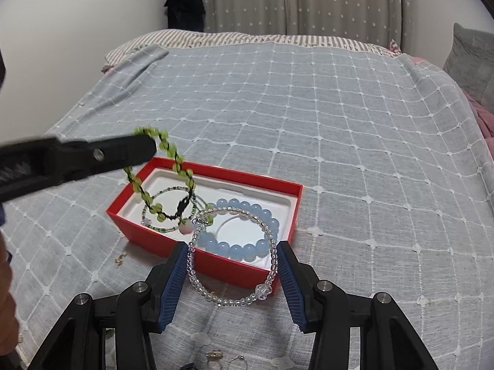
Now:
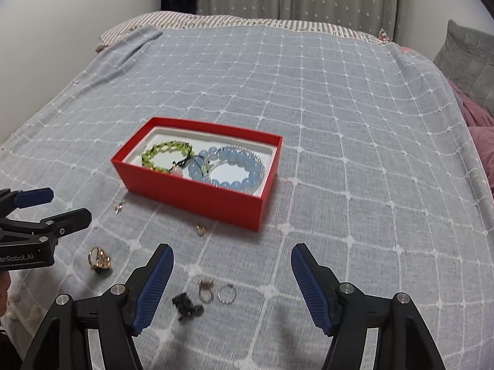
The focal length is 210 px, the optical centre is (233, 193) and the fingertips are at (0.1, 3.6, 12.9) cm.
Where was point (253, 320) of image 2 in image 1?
out of view
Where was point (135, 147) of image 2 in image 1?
[135, 192]
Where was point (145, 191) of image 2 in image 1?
[146, 246]
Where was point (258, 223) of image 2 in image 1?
[274, 287]
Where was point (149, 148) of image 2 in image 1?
[151, 194]
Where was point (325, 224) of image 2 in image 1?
[348, 283]
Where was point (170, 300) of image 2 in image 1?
[177, 369]
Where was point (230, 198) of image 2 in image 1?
[241, 269]
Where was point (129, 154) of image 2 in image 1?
[128, 201]
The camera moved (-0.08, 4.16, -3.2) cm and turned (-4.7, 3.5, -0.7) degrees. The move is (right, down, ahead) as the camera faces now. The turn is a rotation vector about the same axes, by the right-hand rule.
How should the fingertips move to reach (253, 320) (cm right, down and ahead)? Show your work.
Match in image 1: out of view, so can't triangulate
Depth ≈ 15.7 cm
Right of the camera ≈ 1.7 cm
Down from the camera ≈ 11.1 cm
From the fingertips = (right, down, depth) - fingertips = (1.7, 11.1, 15.7) - (0.1, 3.6, 12.9) = (1.6, 7.5, 2.8) cm
Between the fingers? no
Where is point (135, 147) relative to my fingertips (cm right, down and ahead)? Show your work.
Match in image 1: (135, 192)
Lens distortion: too large to triangulate
Depth ≈ 25.0 cm
Right of the camera ≈ -12.9 cm
Down from the camera ≈ -6.1 cm
From the fingertips = (right, down, depth) - fingertips = (-12.9, -6.1, 25.0) - (0.1, 3.6, 12.9) = (-13.0, -9.7, 12.1) cm
Between the fingers? no
